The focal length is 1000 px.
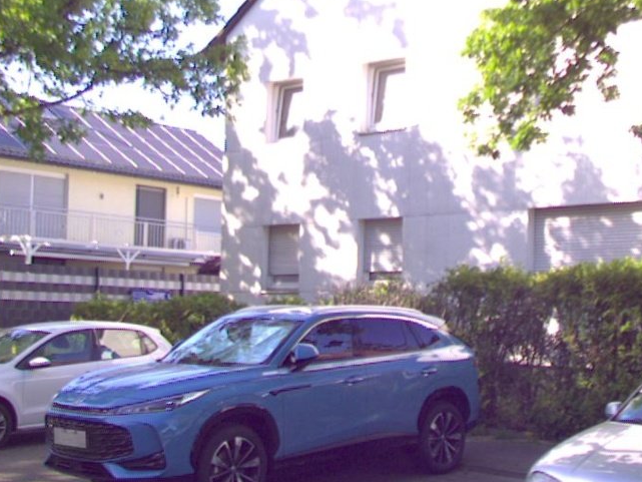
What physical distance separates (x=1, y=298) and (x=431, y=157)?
1481cm

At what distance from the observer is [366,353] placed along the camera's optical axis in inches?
367

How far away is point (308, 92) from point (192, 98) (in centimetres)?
408

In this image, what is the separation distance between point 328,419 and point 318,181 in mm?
10166

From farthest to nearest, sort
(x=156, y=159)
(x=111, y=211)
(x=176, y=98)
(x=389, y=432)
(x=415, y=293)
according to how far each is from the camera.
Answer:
(x=156, y=159), (x=111, y=211), (x=176, y=98), (x=415, y=293), (x=389, y=432)

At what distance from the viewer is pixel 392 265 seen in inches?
686

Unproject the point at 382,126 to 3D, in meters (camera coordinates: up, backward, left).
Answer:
(1.97, -17.87, -1.11)

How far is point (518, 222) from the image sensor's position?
15.5 metres

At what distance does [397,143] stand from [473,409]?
25.7 ft

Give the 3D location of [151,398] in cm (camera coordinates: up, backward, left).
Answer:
(-119, -776, 131)

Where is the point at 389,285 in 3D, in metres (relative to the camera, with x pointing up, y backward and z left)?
(-0.71, -16.47, -1.14)

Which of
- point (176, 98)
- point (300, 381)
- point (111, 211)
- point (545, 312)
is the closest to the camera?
point (300, 381)

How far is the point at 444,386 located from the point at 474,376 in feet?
1.77

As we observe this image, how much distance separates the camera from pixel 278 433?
325 inches

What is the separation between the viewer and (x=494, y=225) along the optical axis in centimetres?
1582

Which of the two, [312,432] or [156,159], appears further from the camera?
[156,159]

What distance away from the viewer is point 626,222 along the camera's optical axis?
1447 centimetres

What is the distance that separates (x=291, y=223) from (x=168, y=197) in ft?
57.0

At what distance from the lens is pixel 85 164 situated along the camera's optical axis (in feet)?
107

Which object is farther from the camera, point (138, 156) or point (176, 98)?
point (138, 156)

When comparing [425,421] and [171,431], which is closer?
[171,431]

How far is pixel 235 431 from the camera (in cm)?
805

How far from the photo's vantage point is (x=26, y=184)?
3187 centimetres
